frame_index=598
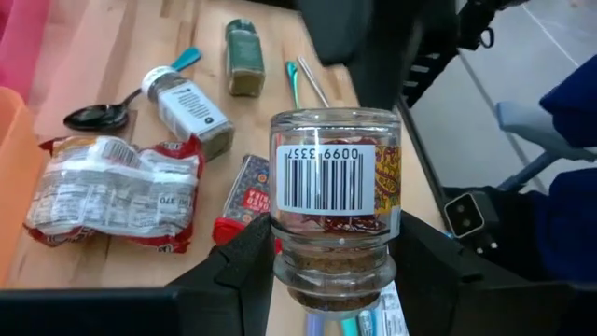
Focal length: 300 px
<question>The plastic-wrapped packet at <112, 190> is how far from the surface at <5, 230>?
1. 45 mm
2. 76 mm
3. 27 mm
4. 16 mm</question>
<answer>2</answer>
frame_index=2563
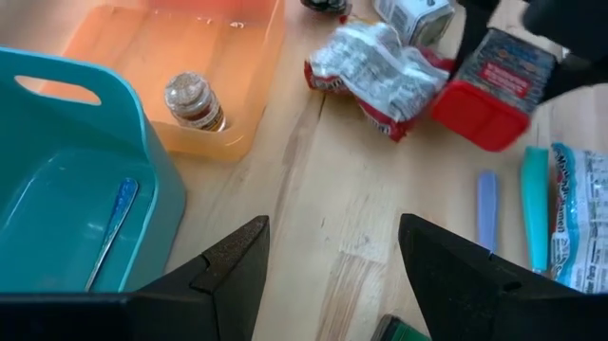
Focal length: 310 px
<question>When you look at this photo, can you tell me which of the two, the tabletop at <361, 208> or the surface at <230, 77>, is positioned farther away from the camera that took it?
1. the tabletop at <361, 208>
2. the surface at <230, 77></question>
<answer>2</answer>
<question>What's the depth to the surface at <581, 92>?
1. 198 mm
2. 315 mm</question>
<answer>2</answer>
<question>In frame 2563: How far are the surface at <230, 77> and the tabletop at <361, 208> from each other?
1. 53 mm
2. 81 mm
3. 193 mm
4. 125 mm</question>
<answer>3</answer>
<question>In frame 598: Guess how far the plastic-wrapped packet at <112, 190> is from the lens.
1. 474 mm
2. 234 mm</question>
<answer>2</answer>
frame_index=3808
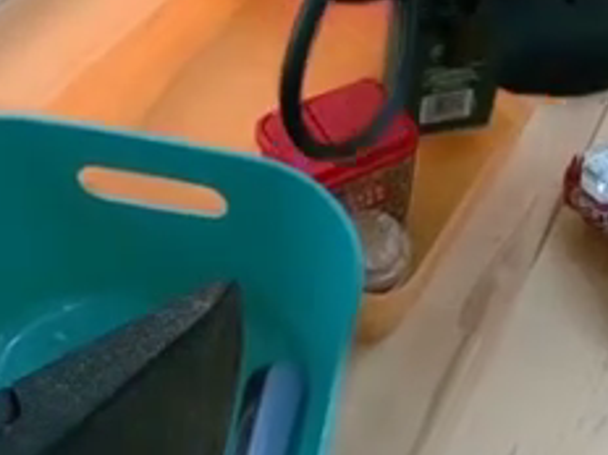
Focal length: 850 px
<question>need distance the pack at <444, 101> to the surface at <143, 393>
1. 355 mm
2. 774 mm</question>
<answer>1</answer>
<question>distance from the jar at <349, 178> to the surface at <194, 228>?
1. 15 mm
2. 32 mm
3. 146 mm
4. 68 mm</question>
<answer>4</answer>
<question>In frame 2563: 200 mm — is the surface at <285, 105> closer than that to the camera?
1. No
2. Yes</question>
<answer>1</answer>
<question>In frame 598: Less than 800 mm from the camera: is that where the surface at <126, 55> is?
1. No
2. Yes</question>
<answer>2</answer>
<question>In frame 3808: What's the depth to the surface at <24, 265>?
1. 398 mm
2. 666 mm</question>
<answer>1</answer>
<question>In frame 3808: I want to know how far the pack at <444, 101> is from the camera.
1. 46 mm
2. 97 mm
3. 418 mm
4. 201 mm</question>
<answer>3</answer>
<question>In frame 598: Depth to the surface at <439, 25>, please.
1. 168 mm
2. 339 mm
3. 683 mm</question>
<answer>1</answer>
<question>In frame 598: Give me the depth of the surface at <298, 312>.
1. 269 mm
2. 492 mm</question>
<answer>1</answer>
